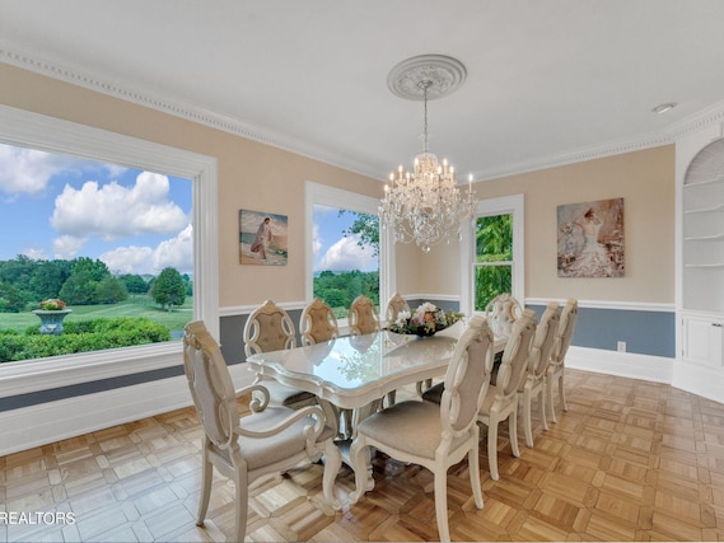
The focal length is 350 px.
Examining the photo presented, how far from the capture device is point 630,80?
281cm

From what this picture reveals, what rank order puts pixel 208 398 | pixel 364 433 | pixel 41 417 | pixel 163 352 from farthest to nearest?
pixel 163 352 > pixel 41 417 > pixel 364 433 > pixel 208 398

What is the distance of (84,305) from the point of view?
2.93 m

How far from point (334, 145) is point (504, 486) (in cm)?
376

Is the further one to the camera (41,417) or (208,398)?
(41,417)

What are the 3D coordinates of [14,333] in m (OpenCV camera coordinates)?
(-2.52, 0.45, 2.62)

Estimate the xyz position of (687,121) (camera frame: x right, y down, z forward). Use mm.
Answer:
(3303, -1522, 3539)

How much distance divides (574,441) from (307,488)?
1943mm

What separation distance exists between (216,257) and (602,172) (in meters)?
4.54

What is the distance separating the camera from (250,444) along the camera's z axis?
63.9 inches

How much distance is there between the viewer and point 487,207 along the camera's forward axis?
523cm

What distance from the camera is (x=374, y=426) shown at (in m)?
1.85

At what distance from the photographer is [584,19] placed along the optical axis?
2.12 metres

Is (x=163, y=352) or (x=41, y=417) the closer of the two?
(x=41, y=417)

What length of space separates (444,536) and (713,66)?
3710 mm

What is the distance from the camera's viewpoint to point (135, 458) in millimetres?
2397

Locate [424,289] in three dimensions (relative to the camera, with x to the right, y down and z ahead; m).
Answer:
(1.07, 0.30, 6.05)

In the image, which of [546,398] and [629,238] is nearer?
[546,398]

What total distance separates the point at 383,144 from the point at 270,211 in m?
1.57

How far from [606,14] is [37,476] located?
4408 mm

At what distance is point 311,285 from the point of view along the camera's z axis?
4359mm

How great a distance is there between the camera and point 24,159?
2.65 m

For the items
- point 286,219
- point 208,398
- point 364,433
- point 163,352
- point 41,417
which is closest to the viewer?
point 208,398
